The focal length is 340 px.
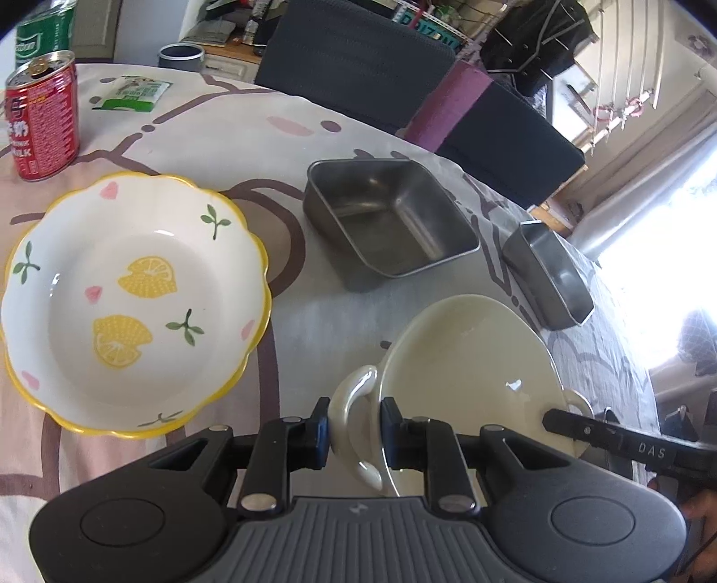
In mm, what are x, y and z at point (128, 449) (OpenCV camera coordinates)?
(-119, 63, 136)

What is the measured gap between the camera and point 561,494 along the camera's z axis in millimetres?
56

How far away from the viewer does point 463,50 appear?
1231mm

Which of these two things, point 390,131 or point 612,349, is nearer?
point 612,349

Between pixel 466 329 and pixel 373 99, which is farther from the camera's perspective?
pixel 373 99

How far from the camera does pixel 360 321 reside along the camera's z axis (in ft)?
0.78

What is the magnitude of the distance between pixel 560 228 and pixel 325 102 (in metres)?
2.49

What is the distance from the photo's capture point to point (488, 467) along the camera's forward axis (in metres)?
0.08

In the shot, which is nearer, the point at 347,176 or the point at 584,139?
the point at 347,176

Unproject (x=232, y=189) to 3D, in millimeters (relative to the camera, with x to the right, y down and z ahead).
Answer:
(-97, -108, 234)

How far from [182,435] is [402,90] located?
78.8cm

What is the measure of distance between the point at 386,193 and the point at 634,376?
1.904 ft

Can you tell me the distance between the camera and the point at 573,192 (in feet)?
8.05

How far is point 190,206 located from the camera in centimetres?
17.4

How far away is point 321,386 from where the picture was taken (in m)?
0.20

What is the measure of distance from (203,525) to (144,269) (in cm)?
17.6

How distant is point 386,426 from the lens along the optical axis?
4.36 inches

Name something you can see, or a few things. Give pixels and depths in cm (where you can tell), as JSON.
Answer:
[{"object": "green packet", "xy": [135, 92], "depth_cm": 22.5}, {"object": "red milk can", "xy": [43, 117]}, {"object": "lemon-pattern bowl", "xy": [130, 305], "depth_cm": 16.4}, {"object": "cream two-handled bowl", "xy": [466, 359], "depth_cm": 20.2}, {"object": "nearer-center steel tray", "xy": [386, 220], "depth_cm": 29.7}, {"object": "table", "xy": [278, 135], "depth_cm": 28.5}]
